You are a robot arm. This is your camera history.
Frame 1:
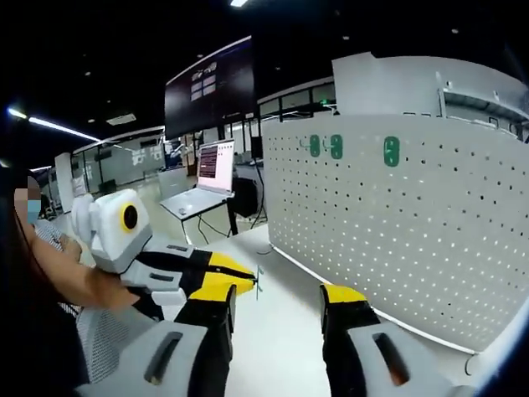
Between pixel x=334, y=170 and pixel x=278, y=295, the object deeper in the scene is pixel x=278, y=295.
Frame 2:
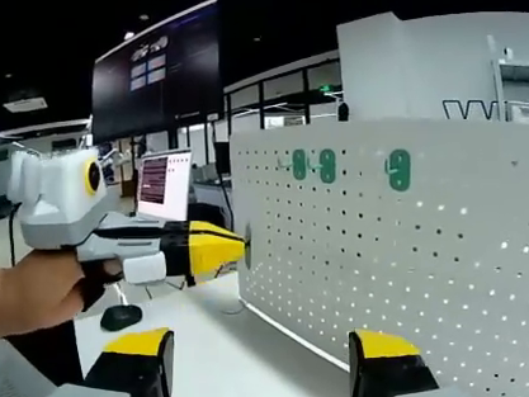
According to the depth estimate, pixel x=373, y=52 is 2460 mm from the camera.
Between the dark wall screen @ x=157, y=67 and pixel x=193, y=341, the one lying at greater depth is the dark wall screen @ x=157, y=67.
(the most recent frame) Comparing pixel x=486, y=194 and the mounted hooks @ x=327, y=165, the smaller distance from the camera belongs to pixel x=486, y=194.
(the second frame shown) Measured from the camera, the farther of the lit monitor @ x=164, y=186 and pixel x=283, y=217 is the lit monitor @ x=164, y=186.
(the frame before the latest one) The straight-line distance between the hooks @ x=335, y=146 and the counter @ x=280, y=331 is 361 mm.
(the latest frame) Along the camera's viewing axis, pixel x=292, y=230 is 420 mm out.
